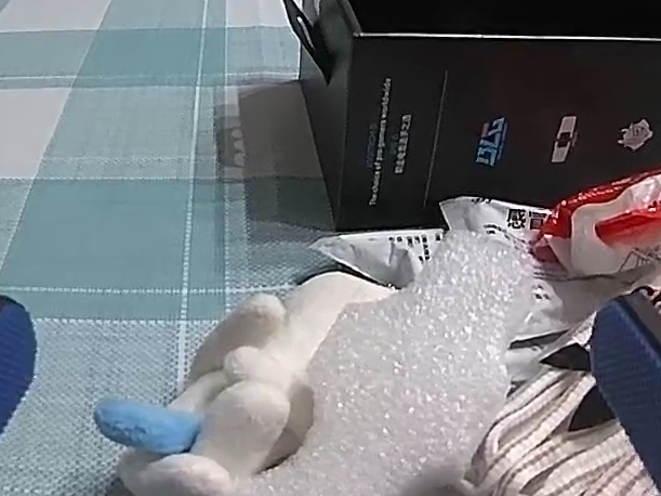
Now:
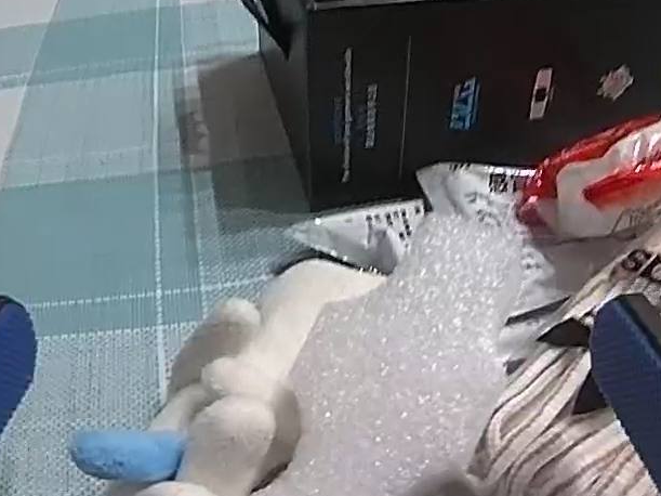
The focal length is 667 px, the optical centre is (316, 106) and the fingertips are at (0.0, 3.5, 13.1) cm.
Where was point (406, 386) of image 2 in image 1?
[416, 385]
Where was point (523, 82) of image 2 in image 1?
[548, 127]
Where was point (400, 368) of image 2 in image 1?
[412, 368]
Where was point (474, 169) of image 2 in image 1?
[495, 204]
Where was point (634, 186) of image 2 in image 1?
[644, 226]
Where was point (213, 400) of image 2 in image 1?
[234, 382]
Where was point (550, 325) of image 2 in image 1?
[553, 349]
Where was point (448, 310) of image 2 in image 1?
[461, 318]
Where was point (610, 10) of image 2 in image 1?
[636, 65]
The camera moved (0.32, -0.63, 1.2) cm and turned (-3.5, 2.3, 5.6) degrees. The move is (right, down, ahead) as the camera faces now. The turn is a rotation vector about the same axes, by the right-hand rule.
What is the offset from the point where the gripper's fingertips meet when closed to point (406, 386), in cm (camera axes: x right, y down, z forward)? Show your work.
Match in image 1: (416, 385)
Lens distortion: large, but it mostly cancels out here
With the camera's turn undone = (416, 385) rotated by (3.5, -2.3, -5.6) degrees = (411, 327)
Parallax in y = 327 - 386 = -59 px
Pixels from centre = 327 - 106 = 221 px
Depth = (focal length × move down - pixels from centre × move ahead) / parallax = (667 × (-0.63) - 221 × 1.2) / (-59) = (-420.21 - 265.2) / (-59) = -685.41 / (-59) = 11.6 cm
Right of the camera ≈ 1.7 cm
Down from the camera ≈ 5.2 cm
Offset = (right, down, depth) - fingertips = (1.7, 5.2, 11.6) - (0.0, 3.5, 13.1) = (1.7, 1.7, -1.5) cm
Is that point where the fingertips would close? maybe
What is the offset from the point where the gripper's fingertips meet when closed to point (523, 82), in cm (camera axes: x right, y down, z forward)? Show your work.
Match in image 1: (548, 127)
Lens distortion: small
With the camera's turn undone = (548, 127) rotated by (3.5, -2.3, -5.6) degrees = (518, 65)
Parallax in y = 65 - 82 = -17 px
Pixels from centre = 65 - 106 = -41 px
Depth = (focal length × move down - pixels from centre × move ahead) / parallax = (667 × (-0.63) - (-41) × 1.2) / (-17) = (-420.21 - (-49.2)) / (-17) = -371.01 / (-17) = 21.8 cm
Right of the camera ≈ 7.0 cm
Down from the camera ≈ -0.8 cm
Offset = (right, down, depth) - fingertips = (7.0, -0.8, 21.8) - (0.0, 3.5, 13.1) = (7.0, -4.3, 8.7) cm
Is that point where the fingertips would close? no
